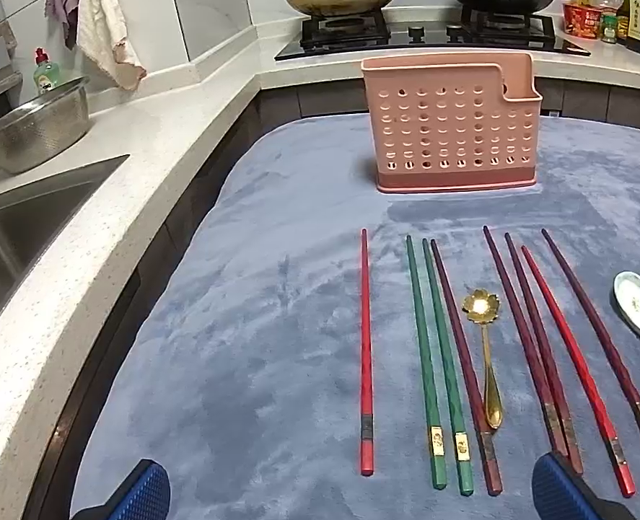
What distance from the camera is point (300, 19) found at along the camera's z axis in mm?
1330

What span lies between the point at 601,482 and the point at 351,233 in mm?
310

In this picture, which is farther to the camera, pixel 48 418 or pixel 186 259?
pixel 186 259

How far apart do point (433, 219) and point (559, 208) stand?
13.7 centimetres

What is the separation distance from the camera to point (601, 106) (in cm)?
84.4

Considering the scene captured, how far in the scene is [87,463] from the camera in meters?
0.273

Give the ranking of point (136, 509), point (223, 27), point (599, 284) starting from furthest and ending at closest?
point (223, 27) → point (599, 284) → point (136, 509)

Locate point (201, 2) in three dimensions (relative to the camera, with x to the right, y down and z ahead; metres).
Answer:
(-0.298, -0.652, 0.947)

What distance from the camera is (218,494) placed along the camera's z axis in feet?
0.788

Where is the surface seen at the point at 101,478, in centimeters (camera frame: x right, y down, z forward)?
(-15.9, 14.8, 25.9)

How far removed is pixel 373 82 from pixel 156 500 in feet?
1.362

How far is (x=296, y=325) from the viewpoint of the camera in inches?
13.34

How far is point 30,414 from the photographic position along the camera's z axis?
0.866 feet

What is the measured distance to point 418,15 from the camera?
4.157 ft

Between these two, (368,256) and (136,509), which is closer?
(136,509)

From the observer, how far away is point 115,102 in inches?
37.26

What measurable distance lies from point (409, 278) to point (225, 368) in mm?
166

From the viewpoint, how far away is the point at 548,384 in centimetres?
25.7

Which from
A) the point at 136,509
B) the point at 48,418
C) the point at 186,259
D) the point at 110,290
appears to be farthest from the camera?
the point at 186,259

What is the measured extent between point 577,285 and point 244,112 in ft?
2.295

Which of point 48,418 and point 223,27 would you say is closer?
point 48,418

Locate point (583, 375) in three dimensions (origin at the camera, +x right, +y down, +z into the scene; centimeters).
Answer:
(17.9, 7.3, 25.5)

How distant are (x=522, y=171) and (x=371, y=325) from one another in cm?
27.7
